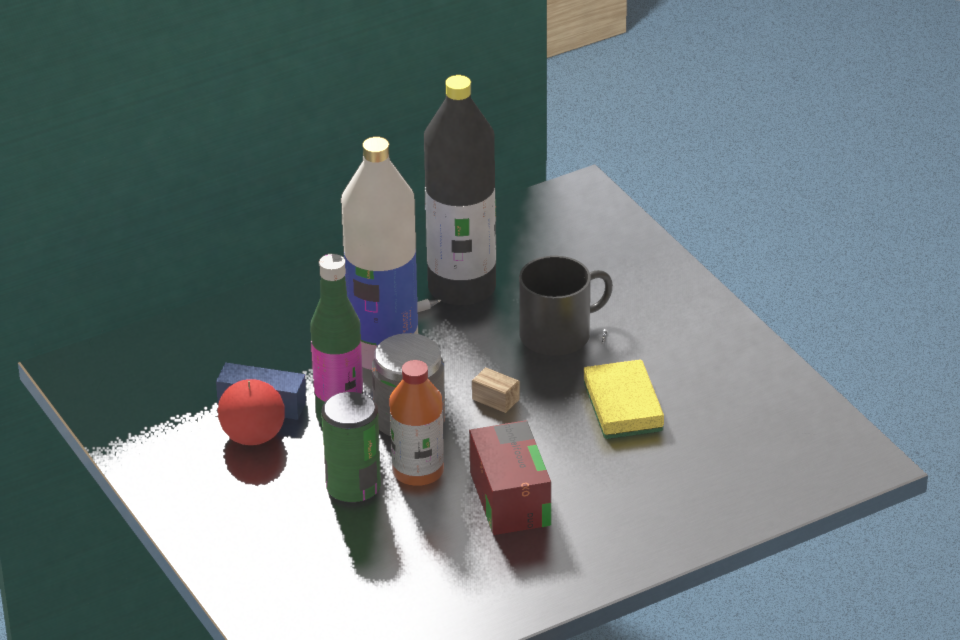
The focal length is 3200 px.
1. Length of the can? Measure in metres.
0.13 m
2. What distance separates the can from the camera? Measure in metres.
3.73 m
3. Teleop here, how wide is the bottle @ (460, 199) so I can set the jaws? Measure in metres.
0.09 m
